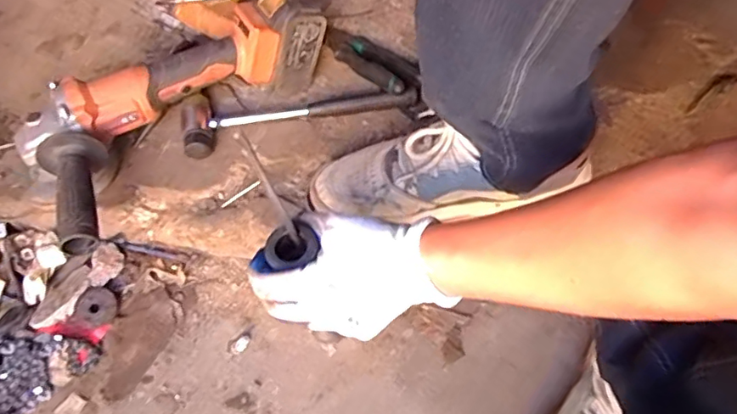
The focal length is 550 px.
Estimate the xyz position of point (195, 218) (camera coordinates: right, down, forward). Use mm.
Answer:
(-189, 13, 603)

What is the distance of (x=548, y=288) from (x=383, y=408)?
0.29m

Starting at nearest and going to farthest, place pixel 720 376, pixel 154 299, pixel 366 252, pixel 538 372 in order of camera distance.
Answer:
pixel 720 376, pixel 366 252, pixel 538 372, pixel 154 299

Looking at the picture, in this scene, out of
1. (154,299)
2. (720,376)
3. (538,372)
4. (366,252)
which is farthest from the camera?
(154,299)

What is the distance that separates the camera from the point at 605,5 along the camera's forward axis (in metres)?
0.28

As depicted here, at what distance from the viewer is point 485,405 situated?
0.55 m

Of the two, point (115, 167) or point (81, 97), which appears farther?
point (115, 167)

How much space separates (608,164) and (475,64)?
0.35m

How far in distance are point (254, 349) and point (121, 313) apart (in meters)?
0.16

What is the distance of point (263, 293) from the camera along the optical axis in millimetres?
402

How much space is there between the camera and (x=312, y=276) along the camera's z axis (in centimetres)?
39.7

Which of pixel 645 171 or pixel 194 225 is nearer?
pixel 645 171

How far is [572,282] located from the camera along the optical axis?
302 mm

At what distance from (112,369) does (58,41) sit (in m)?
0.46

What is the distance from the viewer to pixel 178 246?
646 mm

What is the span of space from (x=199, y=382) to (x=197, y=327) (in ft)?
0.20

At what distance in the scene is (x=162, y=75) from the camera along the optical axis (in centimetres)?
59.7

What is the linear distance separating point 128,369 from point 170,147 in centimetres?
25.3

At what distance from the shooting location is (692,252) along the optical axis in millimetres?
245

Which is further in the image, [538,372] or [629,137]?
[629,137]

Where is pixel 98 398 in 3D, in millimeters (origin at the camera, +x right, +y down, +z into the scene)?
(-281, 200, 574)

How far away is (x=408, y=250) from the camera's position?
394 millimetres

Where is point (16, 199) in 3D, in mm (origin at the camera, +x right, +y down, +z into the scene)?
(-396, -8, 619)
